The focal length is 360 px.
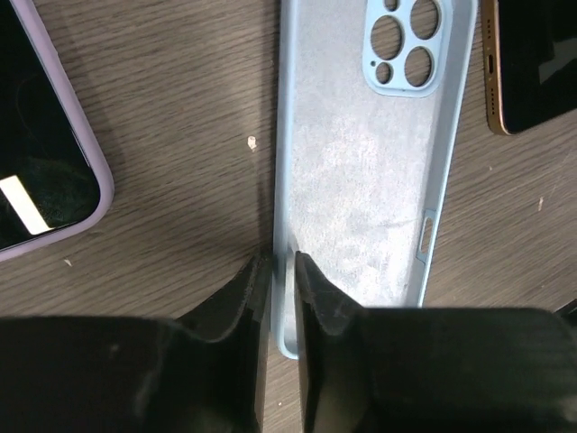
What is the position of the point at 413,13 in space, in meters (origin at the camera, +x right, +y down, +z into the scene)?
(0.052, -0.085, 0.146)

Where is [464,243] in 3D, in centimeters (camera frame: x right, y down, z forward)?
(9.9, 1.4, 19.9)

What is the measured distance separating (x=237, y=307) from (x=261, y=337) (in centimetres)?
1.8

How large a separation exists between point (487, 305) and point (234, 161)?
0.617 feet

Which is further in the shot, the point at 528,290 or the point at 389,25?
the point at 528,290

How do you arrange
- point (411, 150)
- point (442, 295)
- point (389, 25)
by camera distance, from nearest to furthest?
point (389, 25) < point (411, 150) < point (442, 295)

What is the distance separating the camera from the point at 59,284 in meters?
0.127

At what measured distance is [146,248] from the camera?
0.444 ft

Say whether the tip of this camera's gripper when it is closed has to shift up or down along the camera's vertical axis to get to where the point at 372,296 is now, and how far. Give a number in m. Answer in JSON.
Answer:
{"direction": "down", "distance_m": 0.022}

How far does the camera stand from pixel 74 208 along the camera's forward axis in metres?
0.111

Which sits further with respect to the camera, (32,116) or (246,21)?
(246,21)

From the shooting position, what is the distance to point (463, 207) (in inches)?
7.51

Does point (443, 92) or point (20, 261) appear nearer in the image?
point (20, 261)

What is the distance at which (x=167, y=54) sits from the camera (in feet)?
0.390

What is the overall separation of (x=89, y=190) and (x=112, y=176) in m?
0.014

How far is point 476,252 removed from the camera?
206 mm

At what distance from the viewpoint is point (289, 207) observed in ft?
0.492

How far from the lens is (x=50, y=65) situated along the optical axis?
0.098 m

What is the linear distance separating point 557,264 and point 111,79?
284 mm

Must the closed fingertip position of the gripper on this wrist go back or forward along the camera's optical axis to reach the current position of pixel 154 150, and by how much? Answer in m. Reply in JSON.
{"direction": "back", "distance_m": 0.023}

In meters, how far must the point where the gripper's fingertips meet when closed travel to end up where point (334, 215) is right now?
0.033

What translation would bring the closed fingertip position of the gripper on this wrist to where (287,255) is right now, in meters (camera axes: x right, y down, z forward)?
(0.002, -0.002, 0.005)

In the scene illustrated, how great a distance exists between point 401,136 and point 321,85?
4.6 centimetres

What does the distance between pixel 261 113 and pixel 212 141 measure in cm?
2.2

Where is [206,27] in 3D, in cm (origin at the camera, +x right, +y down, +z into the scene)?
(-2.8, -6.6, 12.1)

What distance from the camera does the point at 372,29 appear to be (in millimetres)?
141

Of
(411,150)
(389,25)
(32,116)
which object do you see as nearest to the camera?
(32,116)
